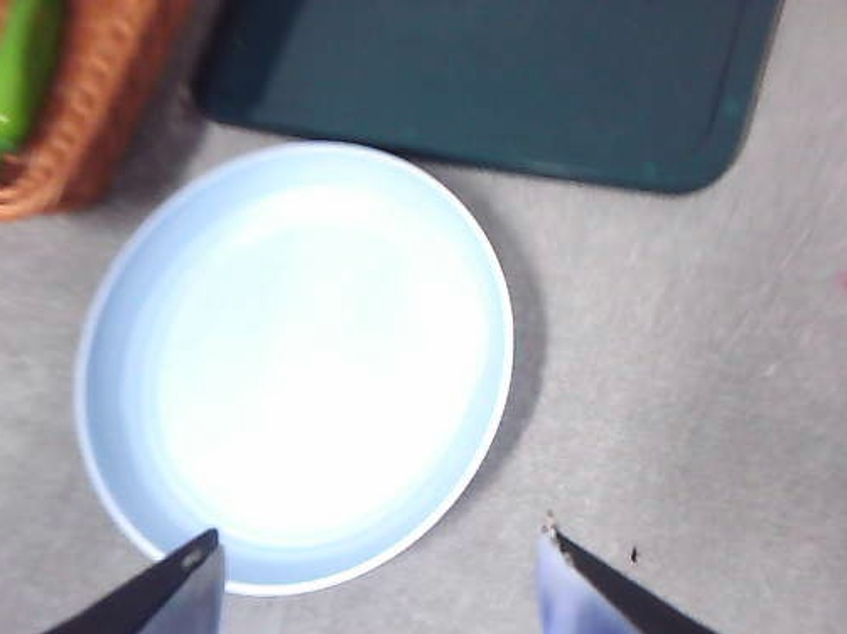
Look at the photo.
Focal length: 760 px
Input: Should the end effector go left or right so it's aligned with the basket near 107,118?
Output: left
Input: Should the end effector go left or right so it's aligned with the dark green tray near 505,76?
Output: right
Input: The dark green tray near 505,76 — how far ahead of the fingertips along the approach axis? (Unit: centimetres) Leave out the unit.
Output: 27.6
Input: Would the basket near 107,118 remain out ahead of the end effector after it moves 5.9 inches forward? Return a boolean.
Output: True
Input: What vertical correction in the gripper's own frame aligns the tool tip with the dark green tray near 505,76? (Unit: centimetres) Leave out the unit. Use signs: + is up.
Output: 8.5
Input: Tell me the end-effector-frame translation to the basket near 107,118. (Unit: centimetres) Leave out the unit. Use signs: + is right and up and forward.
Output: (-13.0, 6.6, 28.3)
